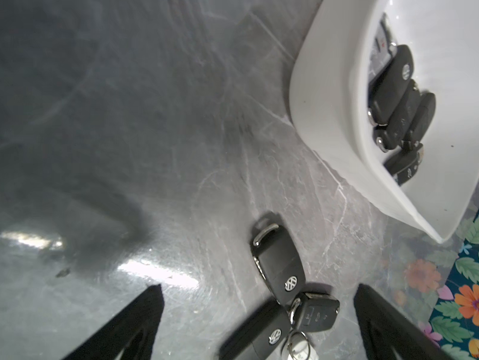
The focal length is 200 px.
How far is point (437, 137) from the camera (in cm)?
24.9
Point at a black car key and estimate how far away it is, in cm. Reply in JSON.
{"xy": [275, 254], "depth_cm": 15.1}
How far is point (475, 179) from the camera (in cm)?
21.7
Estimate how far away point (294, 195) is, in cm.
16.9
